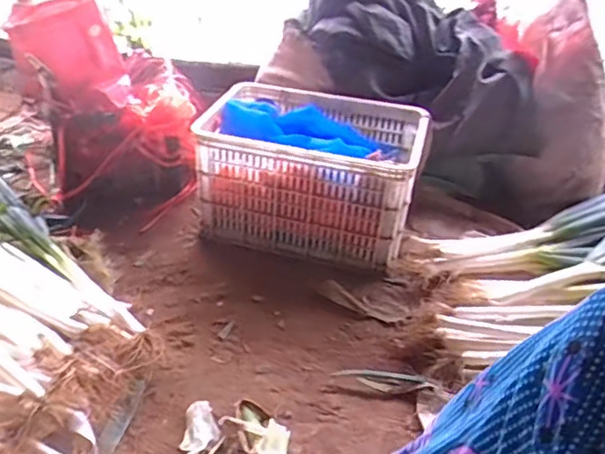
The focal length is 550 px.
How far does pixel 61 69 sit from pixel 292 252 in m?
0.732

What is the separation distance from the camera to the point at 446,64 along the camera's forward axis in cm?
138.7

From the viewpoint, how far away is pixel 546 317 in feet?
3.855

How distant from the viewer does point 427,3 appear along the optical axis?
136.9 centimetres

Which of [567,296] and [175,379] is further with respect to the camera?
[567,296]

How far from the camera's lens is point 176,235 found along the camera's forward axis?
1.424 m

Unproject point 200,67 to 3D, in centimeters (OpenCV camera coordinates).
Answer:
(-32.1, -50.4, 173.3)

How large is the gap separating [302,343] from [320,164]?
0.386m

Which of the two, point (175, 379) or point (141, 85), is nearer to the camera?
point (175, 379)

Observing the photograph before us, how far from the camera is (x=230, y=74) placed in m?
1.726

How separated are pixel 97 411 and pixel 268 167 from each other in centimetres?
62.8

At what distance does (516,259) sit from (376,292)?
1.087 feet

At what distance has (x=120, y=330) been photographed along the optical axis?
1.096 meters

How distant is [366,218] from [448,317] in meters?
0.275

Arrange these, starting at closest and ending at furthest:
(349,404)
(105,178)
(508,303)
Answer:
1. (349,404)
2. (508,303)
3. (105,178)

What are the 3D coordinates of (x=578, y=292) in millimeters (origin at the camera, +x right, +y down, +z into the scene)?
(580, 138, 1211)

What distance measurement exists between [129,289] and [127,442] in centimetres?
35.7

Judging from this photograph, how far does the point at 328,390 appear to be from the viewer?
1092 millimetres

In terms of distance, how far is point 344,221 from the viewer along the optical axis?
1.273 metres

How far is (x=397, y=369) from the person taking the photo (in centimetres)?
111.8

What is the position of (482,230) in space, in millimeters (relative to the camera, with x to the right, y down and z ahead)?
(443, 10, 1405)

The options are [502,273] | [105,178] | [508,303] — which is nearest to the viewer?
[508,303]

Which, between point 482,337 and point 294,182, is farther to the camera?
point 294,182
